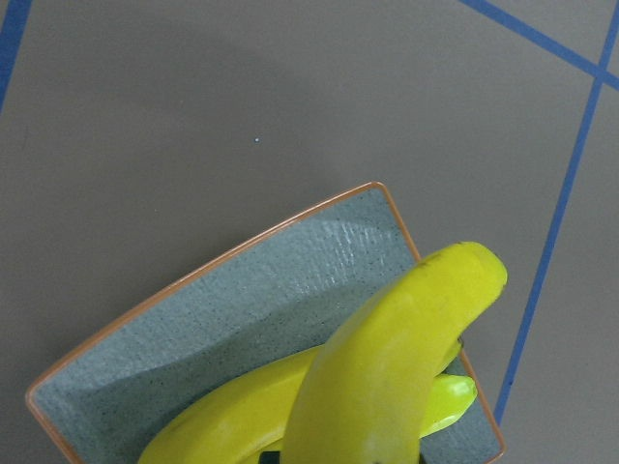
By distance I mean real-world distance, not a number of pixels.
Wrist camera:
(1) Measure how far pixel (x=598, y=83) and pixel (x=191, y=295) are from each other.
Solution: 14.5 in
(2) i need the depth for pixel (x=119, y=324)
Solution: 8.7 in
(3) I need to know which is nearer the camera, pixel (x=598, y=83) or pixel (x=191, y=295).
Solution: Pixel (x=191, y=295)
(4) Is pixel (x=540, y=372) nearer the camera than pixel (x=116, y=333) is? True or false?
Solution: False
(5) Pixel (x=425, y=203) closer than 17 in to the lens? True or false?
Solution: True
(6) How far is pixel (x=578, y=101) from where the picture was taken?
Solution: 14.5 in
